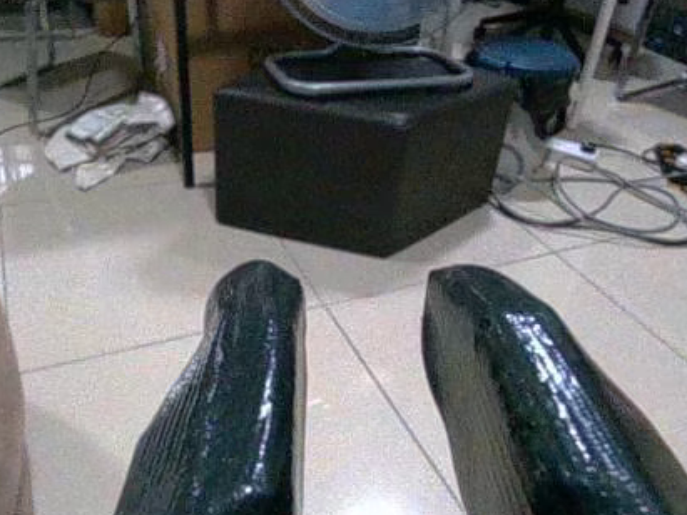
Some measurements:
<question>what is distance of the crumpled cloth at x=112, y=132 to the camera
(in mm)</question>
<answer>1441 millimetres</answer>
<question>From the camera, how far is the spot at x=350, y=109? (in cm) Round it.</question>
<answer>113 centimetres</answer>
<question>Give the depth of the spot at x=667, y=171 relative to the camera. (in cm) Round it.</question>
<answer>161 centimetres</answer>
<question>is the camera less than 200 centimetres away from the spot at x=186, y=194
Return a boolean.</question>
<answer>true</answer>
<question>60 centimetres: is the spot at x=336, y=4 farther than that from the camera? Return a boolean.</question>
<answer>true</answer>
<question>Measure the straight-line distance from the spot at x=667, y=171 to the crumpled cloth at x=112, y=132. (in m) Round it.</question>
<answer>1.27 metres</answer>
